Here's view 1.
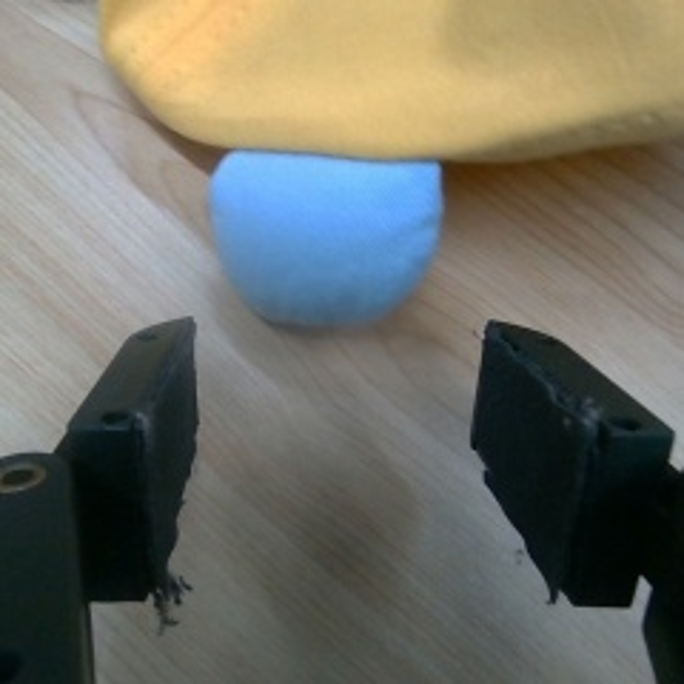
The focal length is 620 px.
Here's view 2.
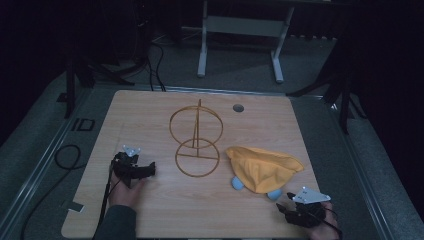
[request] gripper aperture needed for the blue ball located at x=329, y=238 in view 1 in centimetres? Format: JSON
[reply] {"estimate_cm": 4.2}
